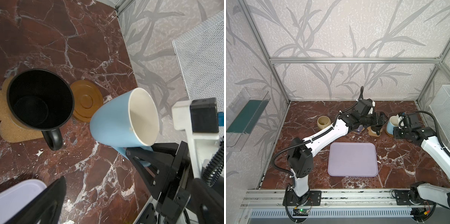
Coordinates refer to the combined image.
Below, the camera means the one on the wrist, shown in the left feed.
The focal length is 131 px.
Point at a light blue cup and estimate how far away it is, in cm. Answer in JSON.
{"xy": [119, 120], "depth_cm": 17.8}
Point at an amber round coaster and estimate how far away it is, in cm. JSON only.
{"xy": [86, 100], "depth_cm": 36.3}
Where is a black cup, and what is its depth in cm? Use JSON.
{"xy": [39, 100], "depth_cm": 27.7}
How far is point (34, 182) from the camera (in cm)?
24.9
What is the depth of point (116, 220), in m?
0.372
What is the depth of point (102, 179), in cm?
36.5
